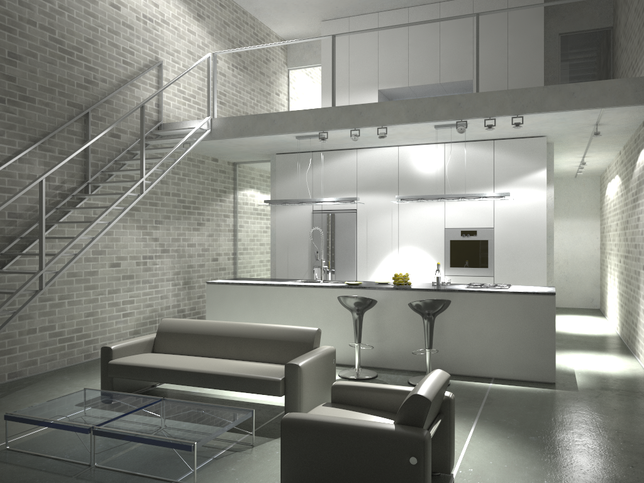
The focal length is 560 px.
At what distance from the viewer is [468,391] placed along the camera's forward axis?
567 centimetres

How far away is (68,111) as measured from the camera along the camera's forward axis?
6806 mm

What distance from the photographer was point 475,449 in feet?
13.4

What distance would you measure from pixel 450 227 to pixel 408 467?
226 inches

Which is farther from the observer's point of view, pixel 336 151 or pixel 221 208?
pixel 221 208

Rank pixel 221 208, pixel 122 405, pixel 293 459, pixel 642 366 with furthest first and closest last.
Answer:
pixel 221 208
pixel 642 366
pixel 122 405
pixel 293 459

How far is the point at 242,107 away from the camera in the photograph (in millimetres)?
10671

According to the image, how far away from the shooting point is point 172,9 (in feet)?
28.5

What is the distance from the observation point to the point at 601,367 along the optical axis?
6.75m

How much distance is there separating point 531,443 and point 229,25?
8.78 m

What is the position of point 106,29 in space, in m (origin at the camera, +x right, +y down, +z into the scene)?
(-2.85, -2.80, 7.39)

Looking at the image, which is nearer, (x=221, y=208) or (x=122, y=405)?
(x=122, y=405)

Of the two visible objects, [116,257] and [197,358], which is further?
[116,257]

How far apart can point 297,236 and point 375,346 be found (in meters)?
3.00

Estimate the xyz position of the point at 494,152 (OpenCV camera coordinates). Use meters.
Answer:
(2.49, -1.29, 8.07)

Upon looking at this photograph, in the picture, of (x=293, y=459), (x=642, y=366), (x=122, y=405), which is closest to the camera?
(x=293, y=459)

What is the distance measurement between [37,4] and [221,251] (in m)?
4.84

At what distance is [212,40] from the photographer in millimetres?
9713

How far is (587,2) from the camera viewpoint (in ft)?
33.4

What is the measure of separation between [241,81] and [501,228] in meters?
5.67

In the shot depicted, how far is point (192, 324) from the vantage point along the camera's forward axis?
225 inches

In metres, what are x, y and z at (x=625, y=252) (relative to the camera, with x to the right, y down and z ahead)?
(4.58, 0.17, 8.42)

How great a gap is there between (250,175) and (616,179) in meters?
6.41
